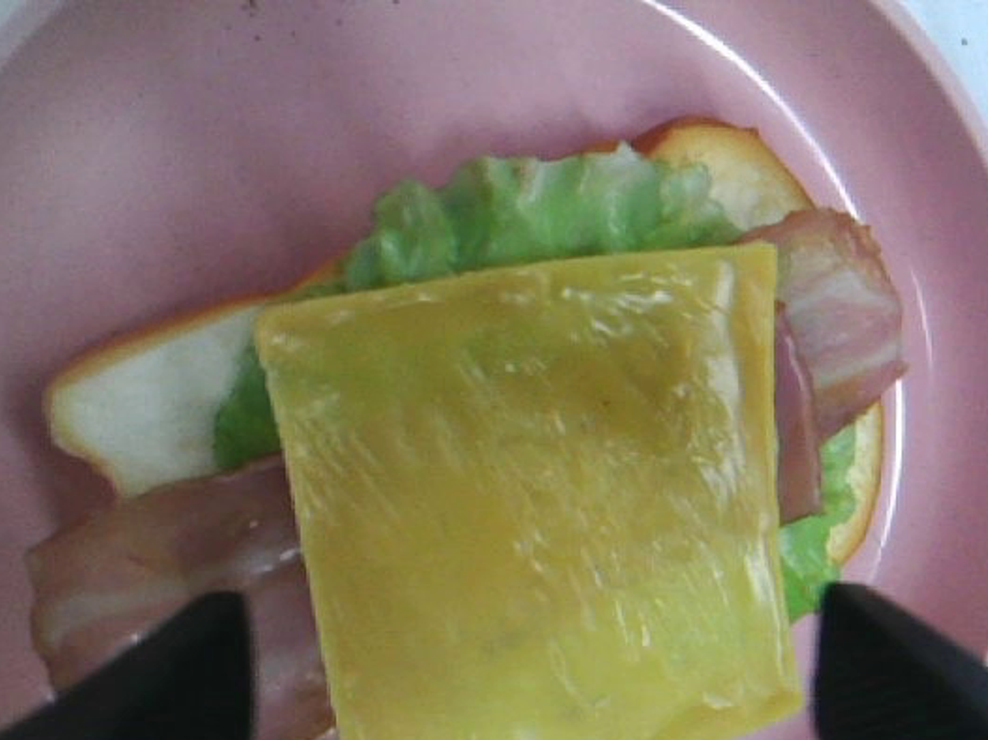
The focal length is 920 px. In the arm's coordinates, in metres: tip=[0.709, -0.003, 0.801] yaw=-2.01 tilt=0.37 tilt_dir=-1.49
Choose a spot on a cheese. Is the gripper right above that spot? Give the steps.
Cheese: pixel (519, 534)
Where the gripper would land: (502, 617)
Offset right in the picture ≈ 0.003 m
Offset up in the picture ≈ 0.012 m
Picture right, in the arm's axes = (cos(yaw), sin(yaw)) = (cos(-2.01), sin(-2.01)) = (-0.425, -0.905)
Picture up, in the arm's axes = (-sin(yaw), cos(yaw)) = (0.905, -0.425)
Move = offset right × picture right + offset up × picture up = 0.003 × (-0.425, -0.905) + 0.012 × (0.905, -0.425) = (0.010, -0.008) m
New position = tip + move = (0.709, -0.003) + (0.010, -0.008) = (0.719, -0.011) m
Distance to move = √(0.010² + (-0.008)²) = 0.013 m
Lined up (within 0.02 m)? 0.013 < 0.02, so yes
